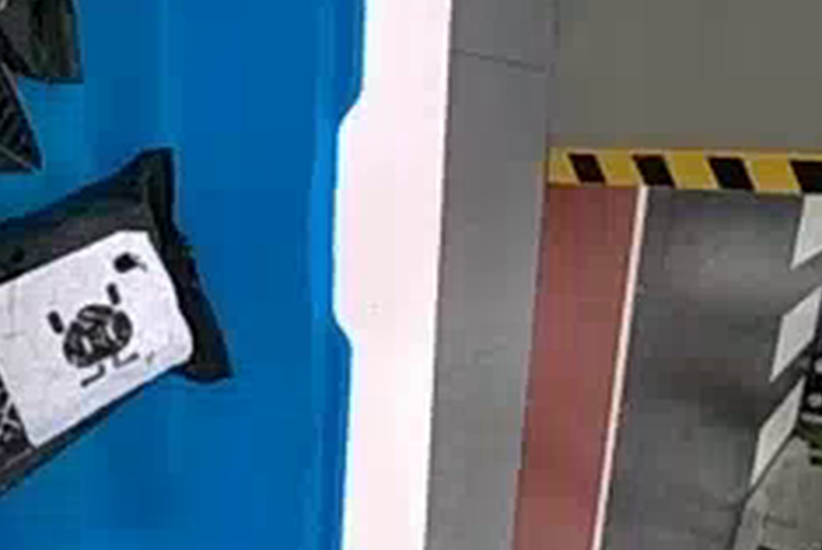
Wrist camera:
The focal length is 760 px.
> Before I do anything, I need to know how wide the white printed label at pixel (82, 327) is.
Probably around 6.4 cm.
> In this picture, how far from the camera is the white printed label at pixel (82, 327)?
I'd say 24.4 cm.
